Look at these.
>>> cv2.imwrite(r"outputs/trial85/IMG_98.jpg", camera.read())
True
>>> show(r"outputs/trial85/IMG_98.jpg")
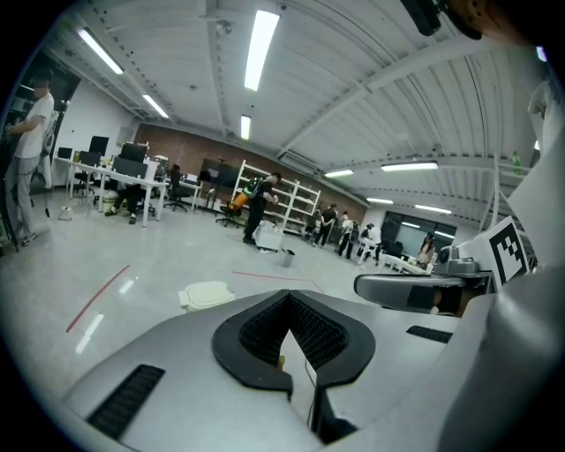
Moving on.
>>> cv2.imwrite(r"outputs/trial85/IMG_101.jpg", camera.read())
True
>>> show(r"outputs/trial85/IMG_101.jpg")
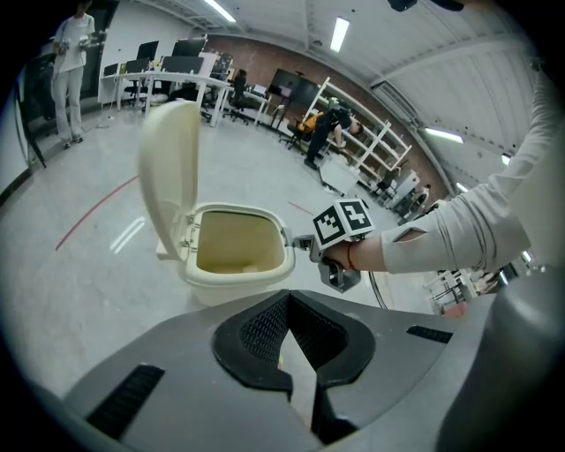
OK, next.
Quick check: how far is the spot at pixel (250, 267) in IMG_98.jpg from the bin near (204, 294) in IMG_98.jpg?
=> Around 1.24 metres.
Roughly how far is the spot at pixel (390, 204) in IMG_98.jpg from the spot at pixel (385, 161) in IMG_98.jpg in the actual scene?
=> Around 3.65 metres.
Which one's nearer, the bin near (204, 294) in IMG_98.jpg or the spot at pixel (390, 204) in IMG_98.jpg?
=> The bin near (204, 294) in IMG_98.jpg.
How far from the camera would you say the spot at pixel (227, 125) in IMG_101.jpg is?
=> Around 2.13 metres.
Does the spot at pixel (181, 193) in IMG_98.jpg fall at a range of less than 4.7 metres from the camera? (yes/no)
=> Yes.
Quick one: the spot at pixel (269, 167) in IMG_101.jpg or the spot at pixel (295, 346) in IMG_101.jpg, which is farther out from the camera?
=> The spot at pixel (269, 167) in IMG_101.jpg.
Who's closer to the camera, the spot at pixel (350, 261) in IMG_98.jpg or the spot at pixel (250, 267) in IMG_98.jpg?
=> The spot at pixel (250, 267) in IMG_98.jpg.
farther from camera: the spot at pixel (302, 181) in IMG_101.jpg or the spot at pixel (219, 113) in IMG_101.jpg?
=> The spot at pixel (219, 113) in IMG_101.jpg.
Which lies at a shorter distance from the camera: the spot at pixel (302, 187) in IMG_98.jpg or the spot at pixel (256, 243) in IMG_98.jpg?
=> The spot at pixel (256, 243) in IMG_98.jpg.
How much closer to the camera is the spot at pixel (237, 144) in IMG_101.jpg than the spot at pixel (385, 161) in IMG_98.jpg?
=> 0.94 metres.
